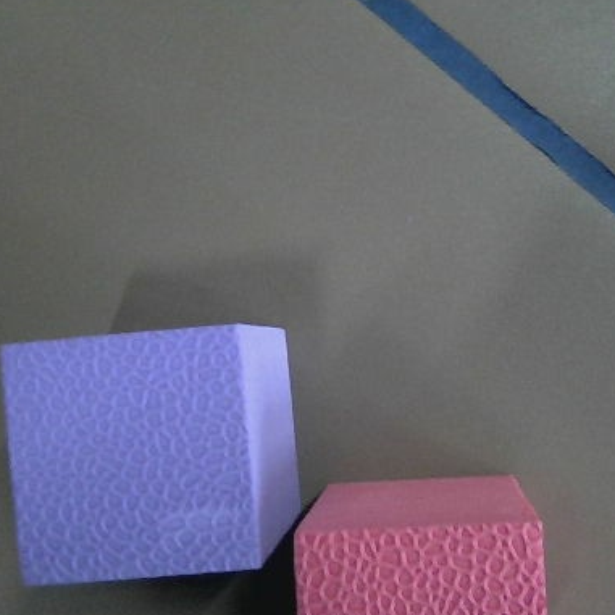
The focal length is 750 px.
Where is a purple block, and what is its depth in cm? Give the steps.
Pixel: (152, 439)
Endpoints: (142, 333), (163, 575)
Size in the image = sqrt((163 - 142)**2 + (575 - 333)**2) = 243 px
Real size ~ 6.0 cm
Distance from the camera = focal length * real size / size in the image = 750 * 6.0 / 243 = 18.5 cm
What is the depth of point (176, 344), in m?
0.185
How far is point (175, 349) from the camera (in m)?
0.185
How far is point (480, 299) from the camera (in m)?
0.241
